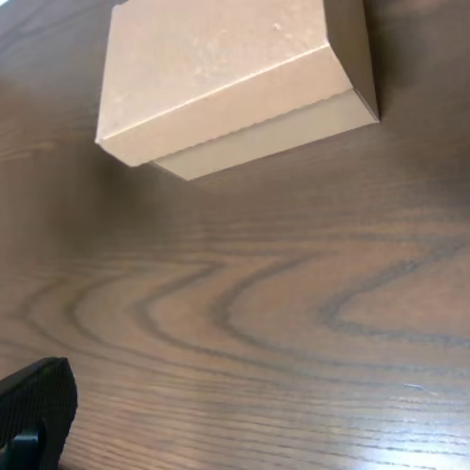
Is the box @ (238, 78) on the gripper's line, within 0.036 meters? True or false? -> False
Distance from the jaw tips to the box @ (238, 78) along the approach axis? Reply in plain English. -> The approach depth from the fingertips to the box @ (238, 78) is about 20.4 centimeters.
